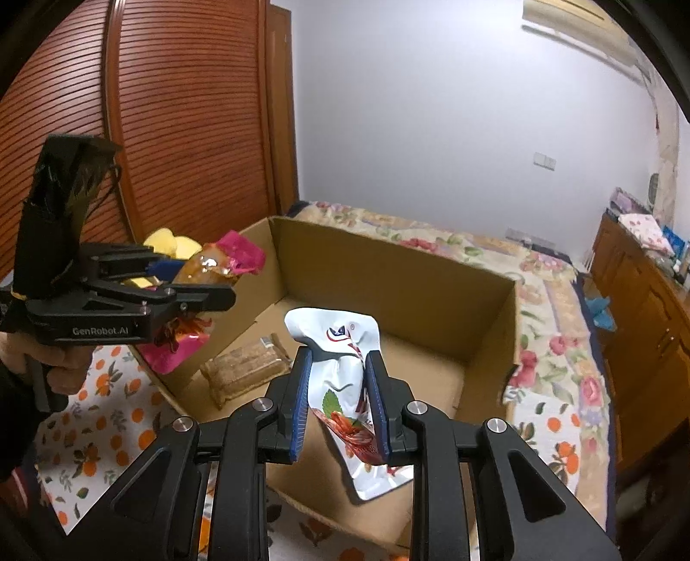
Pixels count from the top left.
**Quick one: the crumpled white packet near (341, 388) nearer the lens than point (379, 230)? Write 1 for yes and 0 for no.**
1

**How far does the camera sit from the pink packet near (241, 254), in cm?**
18.4 centimetres

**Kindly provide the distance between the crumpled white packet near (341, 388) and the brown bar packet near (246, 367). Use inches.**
7.5 inches

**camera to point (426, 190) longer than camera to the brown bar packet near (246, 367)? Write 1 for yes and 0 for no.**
1

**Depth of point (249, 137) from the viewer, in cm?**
97.2 centimetres

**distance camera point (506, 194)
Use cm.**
152.4 centimetres

